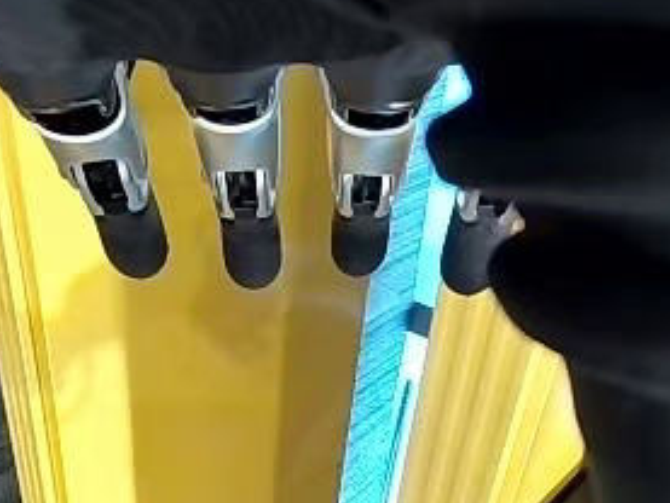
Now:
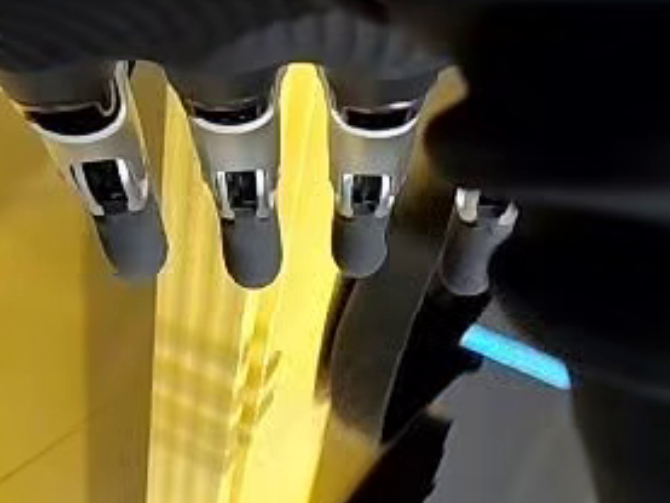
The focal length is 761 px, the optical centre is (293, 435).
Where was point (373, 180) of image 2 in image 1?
on the gripper
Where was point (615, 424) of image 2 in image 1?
on the gripper
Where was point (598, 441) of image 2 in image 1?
on the gripper
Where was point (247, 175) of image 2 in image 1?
on the gripper
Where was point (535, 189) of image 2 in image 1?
on the gripper
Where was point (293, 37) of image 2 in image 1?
on the gripper
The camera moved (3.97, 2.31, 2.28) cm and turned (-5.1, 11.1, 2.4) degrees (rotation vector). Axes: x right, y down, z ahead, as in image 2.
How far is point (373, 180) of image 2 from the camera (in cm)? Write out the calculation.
Match in image 1: it moves with the camera, so can't triangulate
Depth ≈ 15.0 cm
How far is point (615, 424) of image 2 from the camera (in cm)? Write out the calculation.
Match in image 1: it moves with the camera, so can't triangulate
Depth ≈ 6.7 cm
